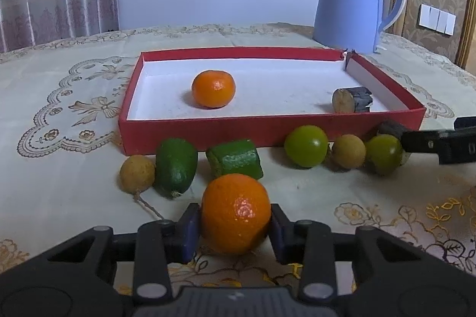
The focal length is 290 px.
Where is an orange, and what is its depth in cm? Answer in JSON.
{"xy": [236, 207], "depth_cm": 12.6}
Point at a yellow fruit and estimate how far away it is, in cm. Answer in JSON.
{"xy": [136, 175], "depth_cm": 18.4}
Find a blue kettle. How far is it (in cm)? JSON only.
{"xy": [348, 21], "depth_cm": 53.3}
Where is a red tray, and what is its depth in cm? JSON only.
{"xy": [285, 87], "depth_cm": 35.7}
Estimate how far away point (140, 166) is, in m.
0.19
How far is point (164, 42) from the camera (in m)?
0.52
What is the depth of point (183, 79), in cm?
36.0
